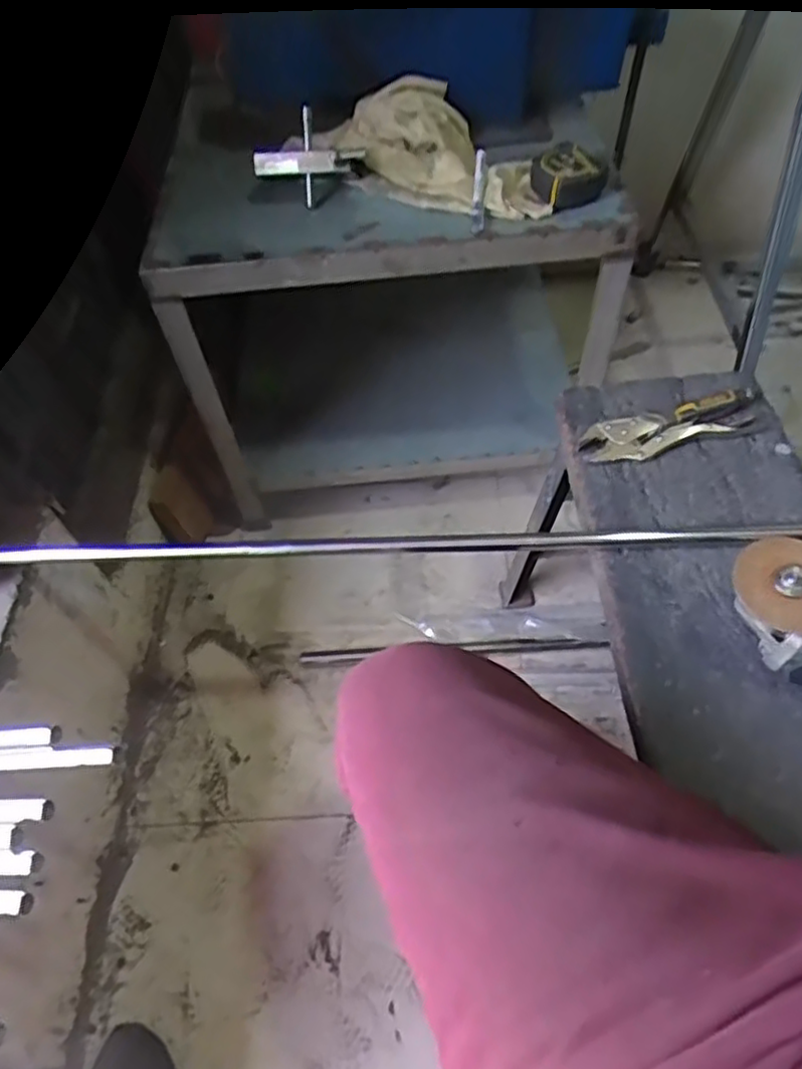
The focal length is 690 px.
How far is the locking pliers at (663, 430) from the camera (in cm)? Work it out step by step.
Edges: (577, 442), (754, 399)
Real size parallel to the image plane ≈ 21.4 cm
Size in pixels = sqrt((754 - 577)^2 + (442 - 399)^2) = 182 px
Distance = focal length * real size / size in pixels = 690 * 21.4 / 182 = 81.1 cm
